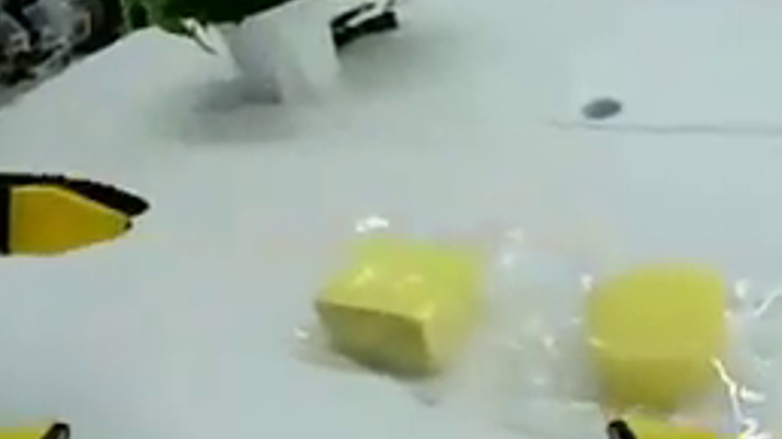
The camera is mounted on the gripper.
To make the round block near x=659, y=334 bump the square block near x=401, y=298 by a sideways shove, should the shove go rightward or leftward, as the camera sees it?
leftward

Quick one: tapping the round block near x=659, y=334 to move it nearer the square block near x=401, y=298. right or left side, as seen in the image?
right

